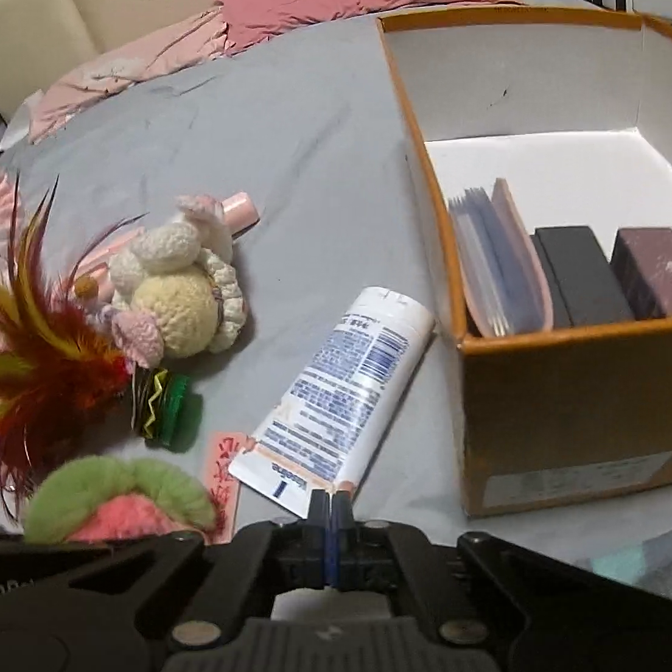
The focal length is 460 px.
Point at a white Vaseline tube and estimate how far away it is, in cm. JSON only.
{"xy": [321, 437], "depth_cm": 18.2}
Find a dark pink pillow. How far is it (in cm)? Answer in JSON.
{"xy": [256, 11], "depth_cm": 69.2}
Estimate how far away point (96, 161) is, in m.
0.505
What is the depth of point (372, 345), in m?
0.195
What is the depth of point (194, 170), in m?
0.379
